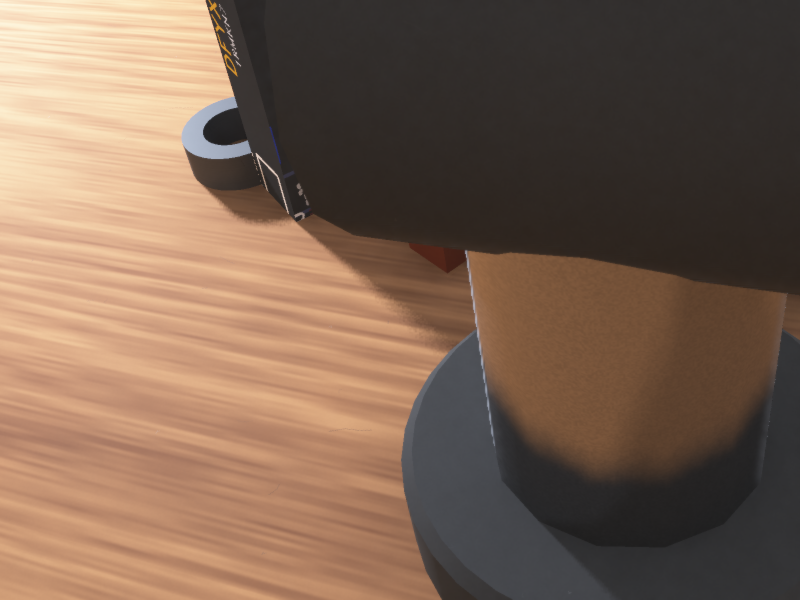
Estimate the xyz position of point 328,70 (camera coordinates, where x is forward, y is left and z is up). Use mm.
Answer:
(204, 14, 44)

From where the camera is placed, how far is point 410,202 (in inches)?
8.68

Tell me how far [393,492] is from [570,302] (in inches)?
5.99

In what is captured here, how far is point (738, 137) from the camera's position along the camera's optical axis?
0.18 m

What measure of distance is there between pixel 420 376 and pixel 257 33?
5.93 inches

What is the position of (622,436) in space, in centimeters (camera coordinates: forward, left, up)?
(26.7, -5.6, -3.4)

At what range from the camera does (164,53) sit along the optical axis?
2.031 ft

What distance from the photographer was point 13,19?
0.68 meters

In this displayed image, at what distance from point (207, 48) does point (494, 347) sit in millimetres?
399

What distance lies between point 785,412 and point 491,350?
108 mm

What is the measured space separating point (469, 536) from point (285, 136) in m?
0.15

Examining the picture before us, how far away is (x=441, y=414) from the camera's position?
346 millimetres

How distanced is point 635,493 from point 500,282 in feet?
0.24

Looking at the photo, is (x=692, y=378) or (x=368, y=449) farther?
(x=368, y=449)

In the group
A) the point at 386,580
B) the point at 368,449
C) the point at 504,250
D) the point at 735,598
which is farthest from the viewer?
the point at 368,449

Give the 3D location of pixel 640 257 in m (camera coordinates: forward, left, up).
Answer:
(0.212, -0.048, 0.009)

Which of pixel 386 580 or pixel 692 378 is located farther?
pixel 386 580

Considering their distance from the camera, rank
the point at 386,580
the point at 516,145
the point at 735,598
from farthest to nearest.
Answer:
1. the point at 386,580
2. the point at 735,598
3. the point at 516,145

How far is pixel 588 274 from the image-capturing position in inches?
9.04

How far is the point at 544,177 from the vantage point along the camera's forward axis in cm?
19.9

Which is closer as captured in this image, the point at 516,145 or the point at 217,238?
the point at 516,145

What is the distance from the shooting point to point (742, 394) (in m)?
0.27

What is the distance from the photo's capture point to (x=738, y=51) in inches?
6.82
